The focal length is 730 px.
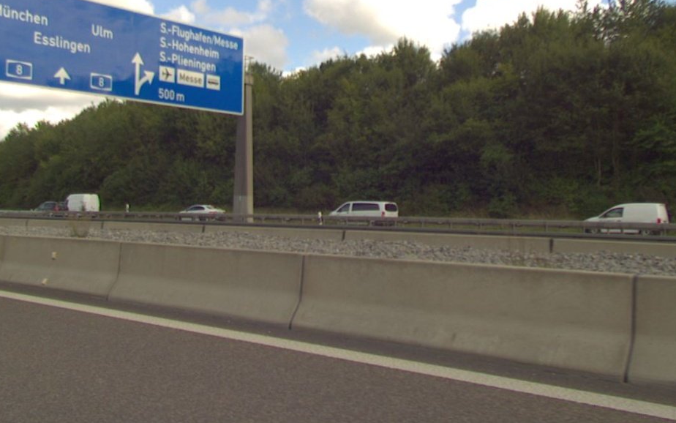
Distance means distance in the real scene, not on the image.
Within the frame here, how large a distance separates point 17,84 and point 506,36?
48.4 m

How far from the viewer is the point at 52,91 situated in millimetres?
29367

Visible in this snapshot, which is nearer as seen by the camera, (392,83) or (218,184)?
(392,83)

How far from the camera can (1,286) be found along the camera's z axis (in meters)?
12.0

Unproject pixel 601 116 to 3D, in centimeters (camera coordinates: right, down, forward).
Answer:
(1730, -612, 4897)

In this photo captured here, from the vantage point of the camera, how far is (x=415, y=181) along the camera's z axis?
58.7m

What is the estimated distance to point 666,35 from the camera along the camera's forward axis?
2152 inches

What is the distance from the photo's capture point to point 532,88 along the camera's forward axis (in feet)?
175

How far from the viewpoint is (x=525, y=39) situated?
6513 cm

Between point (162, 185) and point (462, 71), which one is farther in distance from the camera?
point (162, 185)

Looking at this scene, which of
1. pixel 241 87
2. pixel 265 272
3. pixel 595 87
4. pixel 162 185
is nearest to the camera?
pixel 265 272

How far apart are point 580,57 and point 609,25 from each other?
11958 mm

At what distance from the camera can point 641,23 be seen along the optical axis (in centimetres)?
6001

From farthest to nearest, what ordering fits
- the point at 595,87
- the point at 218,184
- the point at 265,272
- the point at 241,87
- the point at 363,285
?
the point at 218,184 → the point at 595,87 → the point at 241,87 → the point at 265,272 → the point at 363,285

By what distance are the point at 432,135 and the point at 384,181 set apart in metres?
5.48

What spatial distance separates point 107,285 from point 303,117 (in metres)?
58.7

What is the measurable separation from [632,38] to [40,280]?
5146 centimetres

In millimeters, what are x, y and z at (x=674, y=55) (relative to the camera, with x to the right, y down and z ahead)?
(22367, -10187, 49635)

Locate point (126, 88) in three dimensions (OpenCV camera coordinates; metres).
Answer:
(-9.49, -5.35, 32.16)

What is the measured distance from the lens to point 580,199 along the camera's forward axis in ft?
160

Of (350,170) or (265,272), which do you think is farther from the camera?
(350,170)

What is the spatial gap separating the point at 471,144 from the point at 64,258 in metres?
46.0

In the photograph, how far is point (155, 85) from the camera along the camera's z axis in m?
33.4
